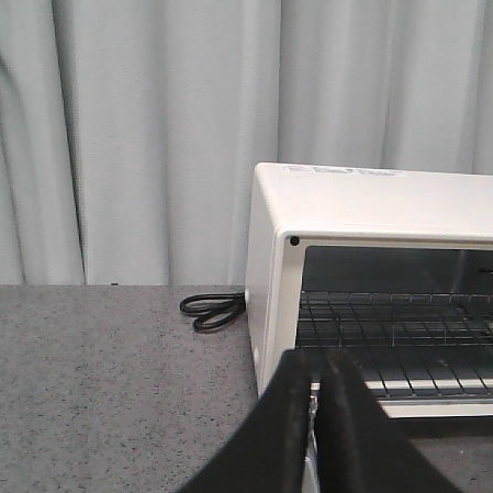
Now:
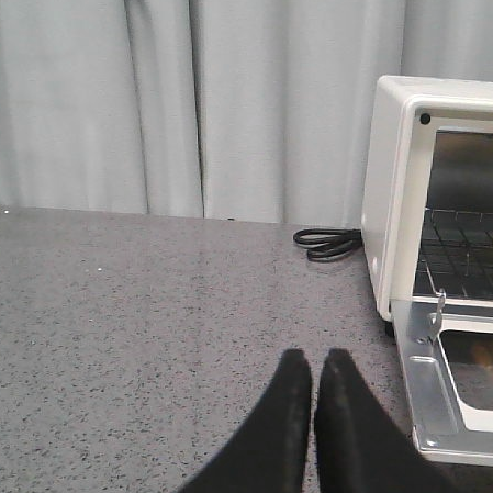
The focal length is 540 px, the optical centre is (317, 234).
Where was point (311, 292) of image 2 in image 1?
[198, 372]
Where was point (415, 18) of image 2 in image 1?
[289, 93]
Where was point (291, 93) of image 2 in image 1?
[172, 163]
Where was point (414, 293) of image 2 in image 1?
hidden
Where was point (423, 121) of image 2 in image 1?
[292, 243]
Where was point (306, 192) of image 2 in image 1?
[192, 253]
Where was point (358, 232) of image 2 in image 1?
[242, 297]
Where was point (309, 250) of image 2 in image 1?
[195, 320]
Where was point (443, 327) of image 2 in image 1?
hidden
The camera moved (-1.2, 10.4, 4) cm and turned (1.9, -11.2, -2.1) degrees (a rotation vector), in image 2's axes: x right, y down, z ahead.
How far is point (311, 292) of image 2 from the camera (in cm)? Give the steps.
Match in image 1: (198, 372)
Lens distortion: small
Corrected for the turn = (198, 372) rotated by (-1.9, 11.2, 2.1) degrees = (300, 385)
Parallax in y = 385 − 292 = 93 px
Pixels from centre = 385 − 234 = 151 px
Depth = (focal length × move down − pixels from centre × move ahead) / parallax = (540 × 10.4 − 151 × 4) / 93 = (5616 − 604) / 93 = 5012 / 93 = 53.9 cm
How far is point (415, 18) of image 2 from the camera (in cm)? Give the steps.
Match in image 1: (289, 93)
Lens distortion: small
Corrected for the turn = (289, 93) rotated by (-1.9, 11.2, 2.1) degrees = (400, 112)
Parallax in y = 112 − 18 = 94 px
Pixels from centre = 112 − 234 = -122 px
Depth = (focal length × move down − pixels from centre × move ahead) / parallax = (540 × 10.4 − (-122) × 4) / 94 = (5616 − (-488)) / 94 = 6104 / 94 = 64.9 cm
